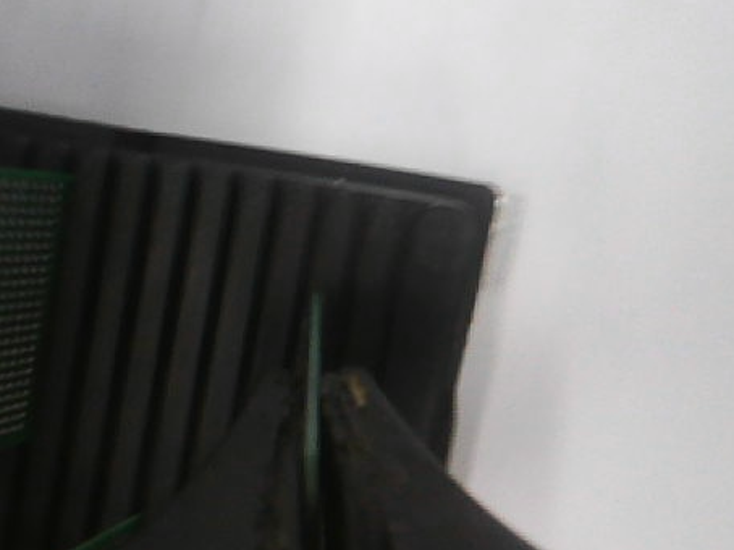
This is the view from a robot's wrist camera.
the point at x=548, y=304 depth from viewpoint - 0.206 metres.
distance the point at x=506, y=220 to the point at x=374, y=507 - 0.132 metres.
farther from camera (the point at x=576, y=374 vs the point at x=374, y=507) - The point at x=576, y=374.
the point at x=350, y=39 depth from viewpoint - 0.205 metres.
dist the point at x=350, y=39 to the point at x=550, y=528 - 0.135 metres.
distance the point at x=576, y=374 to the point at x=548, y=304 - 0.019 metres.
